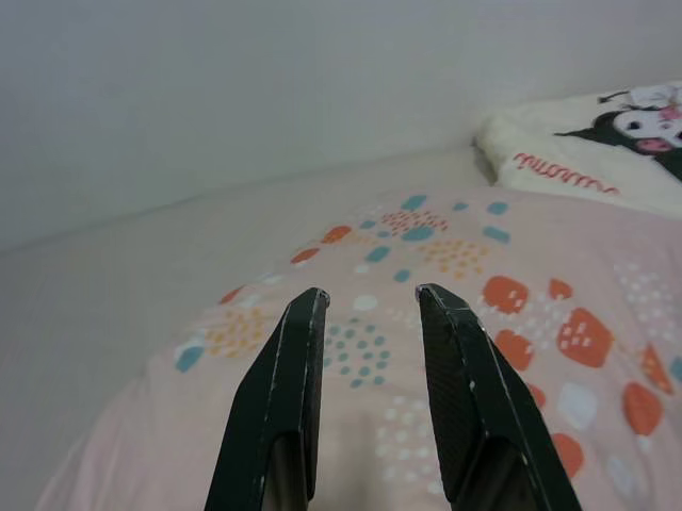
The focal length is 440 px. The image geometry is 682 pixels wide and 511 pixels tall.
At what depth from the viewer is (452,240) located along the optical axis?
381 mm

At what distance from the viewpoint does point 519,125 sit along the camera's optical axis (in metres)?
0.731

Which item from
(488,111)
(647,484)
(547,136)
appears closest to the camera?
(647,484)

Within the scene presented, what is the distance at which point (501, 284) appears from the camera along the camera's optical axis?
13.06 inches

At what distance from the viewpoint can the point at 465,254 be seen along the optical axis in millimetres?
360

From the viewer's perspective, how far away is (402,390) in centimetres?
27.6

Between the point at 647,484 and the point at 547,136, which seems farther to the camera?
the point at 547,136

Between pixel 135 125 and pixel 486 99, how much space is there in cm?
62.4

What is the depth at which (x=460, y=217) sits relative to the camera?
411 mm

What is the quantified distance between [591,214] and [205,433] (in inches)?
14.67

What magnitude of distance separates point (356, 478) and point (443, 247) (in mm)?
201

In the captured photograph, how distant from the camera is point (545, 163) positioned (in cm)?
64.4

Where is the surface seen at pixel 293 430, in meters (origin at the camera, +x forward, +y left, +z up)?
(0.067, 0.008, -0.027)

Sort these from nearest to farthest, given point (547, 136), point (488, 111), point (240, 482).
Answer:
point (240, 482) < point (547, 136) < point (488, 111)

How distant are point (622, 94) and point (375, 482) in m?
0.805

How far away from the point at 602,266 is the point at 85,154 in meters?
0.816

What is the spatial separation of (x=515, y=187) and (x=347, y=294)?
0.389m

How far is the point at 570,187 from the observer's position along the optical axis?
616 mm

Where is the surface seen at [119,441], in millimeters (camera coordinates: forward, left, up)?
(296, 151, -126)

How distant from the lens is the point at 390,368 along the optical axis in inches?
11.37

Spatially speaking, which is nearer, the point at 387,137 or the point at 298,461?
the point at 298,461

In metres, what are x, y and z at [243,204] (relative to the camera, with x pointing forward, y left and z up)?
(0.800, 0.183, 0.094)

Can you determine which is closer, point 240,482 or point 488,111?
point 240,482
